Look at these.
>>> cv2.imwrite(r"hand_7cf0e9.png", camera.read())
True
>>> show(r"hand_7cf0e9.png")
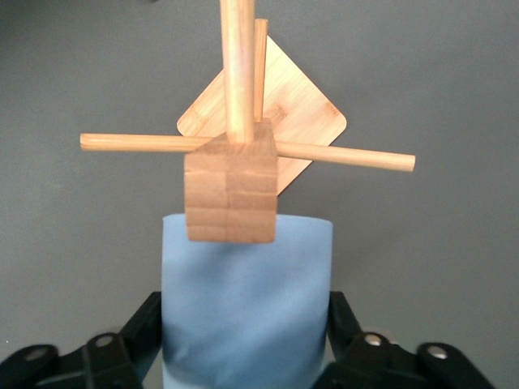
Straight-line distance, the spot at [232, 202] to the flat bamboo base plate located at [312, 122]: 342 mm.
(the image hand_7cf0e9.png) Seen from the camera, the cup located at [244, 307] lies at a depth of 119 mm.
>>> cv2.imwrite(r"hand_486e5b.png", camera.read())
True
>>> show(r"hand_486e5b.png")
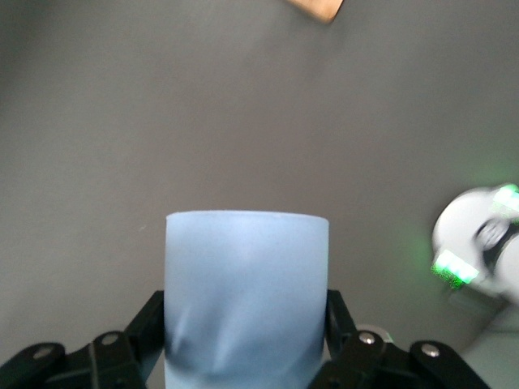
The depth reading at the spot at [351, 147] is 555 mm.
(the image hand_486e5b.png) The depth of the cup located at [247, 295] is 114 mm.
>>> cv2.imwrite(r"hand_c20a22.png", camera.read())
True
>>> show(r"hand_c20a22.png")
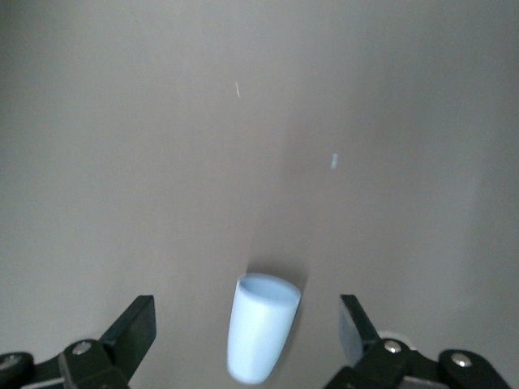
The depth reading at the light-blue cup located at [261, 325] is 361 mm.
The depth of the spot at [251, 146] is 422 mm.
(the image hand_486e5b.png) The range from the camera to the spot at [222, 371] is 113 mm.
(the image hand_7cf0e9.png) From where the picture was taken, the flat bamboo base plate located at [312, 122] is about 406 mm away.
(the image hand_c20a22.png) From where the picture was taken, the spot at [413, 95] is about 434 mm away.
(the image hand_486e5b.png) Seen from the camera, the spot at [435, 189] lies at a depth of 579 mm.
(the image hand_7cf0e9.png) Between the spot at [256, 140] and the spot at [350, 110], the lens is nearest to the spot at [256, 140].
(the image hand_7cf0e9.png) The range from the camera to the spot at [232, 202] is 87 mm.
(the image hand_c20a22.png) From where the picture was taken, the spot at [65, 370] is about 95 mm away.
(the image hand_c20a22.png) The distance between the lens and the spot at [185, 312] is 414 mm.
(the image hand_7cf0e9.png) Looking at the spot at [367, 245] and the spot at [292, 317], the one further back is the spot at [367, 245].
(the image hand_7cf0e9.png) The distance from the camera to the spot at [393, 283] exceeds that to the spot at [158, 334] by 335 mm.
